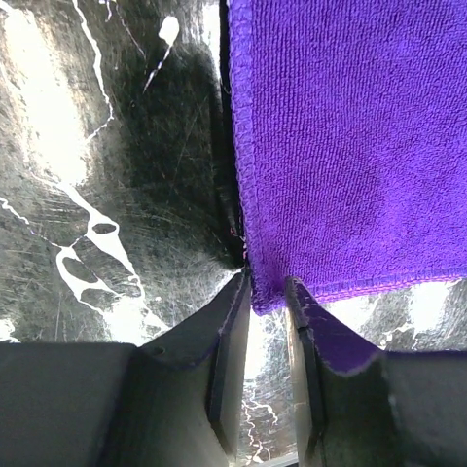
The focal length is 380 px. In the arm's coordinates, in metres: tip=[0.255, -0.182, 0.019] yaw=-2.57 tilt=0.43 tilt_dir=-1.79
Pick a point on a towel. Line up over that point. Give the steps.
Towel: at (408, 130)
Spot straight below the gripper: (267, 286)
Error right in the image ≈ 0.052 m
Error up in the image ≈ 0.057 m
Image right, in the arm's axes = (cos(yaw), sin(yaw)) = (cos(-2.57), sin(-2.57)) = (-0.841, -0.541)
Image up, in the arm's axes = (-sin(yaw), cos(yaw)) = (0.541, -0.841)
Move = error right × image right + error up × image up = 0.052 × (-0.841, -0.541) + 0.057 × (0.541, -0.841) = (-0.013, -0.076) m
New position = tip + move = (0.255, -0.182) + (-0.013, -0.076) = (0.242, -0.258) m
Length of the move = √((-0.013)² + (-0.076)²) = 0.077 m
Lined up before the move (within 0.02 m)? 0.077 ≥ 0.02, so no
